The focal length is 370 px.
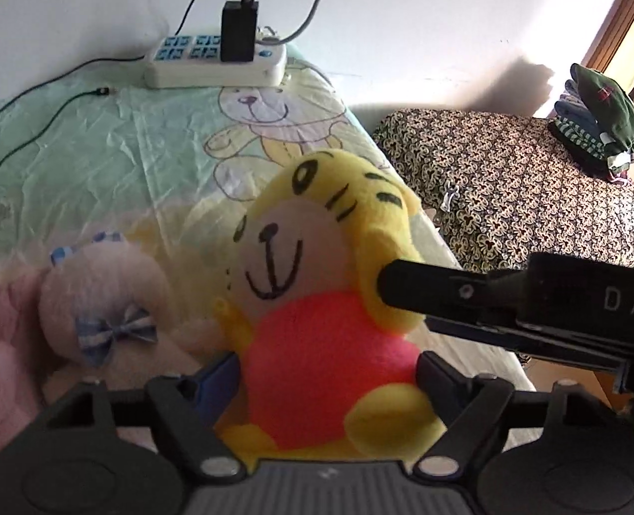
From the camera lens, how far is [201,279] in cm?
24.9

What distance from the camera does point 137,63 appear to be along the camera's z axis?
40.8cm

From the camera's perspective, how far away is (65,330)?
14.6 centimetres

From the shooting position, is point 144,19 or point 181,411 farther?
point 144,19

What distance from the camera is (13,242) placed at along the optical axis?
23.5 centimetres

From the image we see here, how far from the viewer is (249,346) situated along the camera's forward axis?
18.2 cm

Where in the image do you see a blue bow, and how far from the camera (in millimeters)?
[98, 337], 152 millimeters

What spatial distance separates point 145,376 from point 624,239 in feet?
2.859

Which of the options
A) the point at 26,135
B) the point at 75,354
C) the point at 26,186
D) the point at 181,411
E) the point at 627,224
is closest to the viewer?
the point at 181,411

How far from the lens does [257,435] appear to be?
160mm

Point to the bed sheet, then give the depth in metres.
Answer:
[119, 160], 0.303 metres

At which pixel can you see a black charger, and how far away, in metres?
(239,32), 0.335 metres

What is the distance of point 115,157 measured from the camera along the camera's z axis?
30.4 cm

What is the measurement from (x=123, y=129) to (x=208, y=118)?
9.0cm

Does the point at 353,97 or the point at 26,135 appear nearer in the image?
the point at 26,135

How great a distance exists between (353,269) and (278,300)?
4.1 centimetres

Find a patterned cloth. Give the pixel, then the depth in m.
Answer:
(544,195), 0.605 m

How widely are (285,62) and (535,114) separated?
0.906 m

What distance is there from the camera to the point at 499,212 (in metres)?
0.545

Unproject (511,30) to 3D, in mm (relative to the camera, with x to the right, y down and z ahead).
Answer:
(427, -512, 634)

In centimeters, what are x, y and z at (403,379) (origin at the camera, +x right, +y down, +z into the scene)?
(3.3, 4.8, 13.7)
